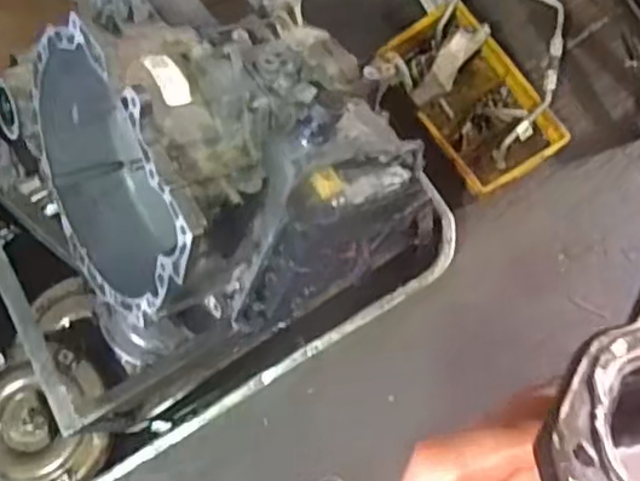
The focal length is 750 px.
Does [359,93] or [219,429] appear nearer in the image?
[359,93]

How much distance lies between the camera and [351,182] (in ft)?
2.685

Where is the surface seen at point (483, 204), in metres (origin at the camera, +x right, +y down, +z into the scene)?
(0.305, -0.070, 1.390)

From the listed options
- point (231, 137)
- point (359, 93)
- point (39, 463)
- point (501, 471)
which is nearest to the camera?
point (501, 471)

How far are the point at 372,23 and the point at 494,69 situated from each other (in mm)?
327

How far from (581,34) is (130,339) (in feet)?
3.445

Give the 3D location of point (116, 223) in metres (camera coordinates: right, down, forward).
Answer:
(-0.278, -0.025, 1.022)

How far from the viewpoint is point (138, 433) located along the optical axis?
126.3cm

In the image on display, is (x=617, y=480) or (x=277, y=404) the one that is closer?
(x=617, y=480)

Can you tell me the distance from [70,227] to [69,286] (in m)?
0.383

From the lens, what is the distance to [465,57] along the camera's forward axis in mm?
1370

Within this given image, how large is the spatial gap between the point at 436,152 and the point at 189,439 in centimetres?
69.4

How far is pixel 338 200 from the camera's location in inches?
30.88

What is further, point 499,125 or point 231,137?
point 499,125

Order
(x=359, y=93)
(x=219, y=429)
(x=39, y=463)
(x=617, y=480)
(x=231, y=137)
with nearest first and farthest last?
(x=617, y=480) → (x=231, y=137) → (x=359, y=93) → (x=39, y=463) → (x=219, y=429)

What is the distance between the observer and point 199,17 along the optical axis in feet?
3.145

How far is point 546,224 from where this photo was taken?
1359 mm

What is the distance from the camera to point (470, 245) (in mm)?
1393

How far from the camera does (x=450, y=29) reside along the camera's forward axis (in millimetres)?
1452

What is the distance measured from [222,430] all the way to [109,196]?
0.542 metres

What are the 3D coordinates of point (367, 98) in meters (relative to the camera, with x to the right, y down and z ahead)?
(0.058, -0.174, 0.905)

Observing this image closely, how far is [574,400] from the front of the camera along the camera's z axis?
21.2 cm

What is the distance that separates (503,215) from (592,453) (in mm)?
1214
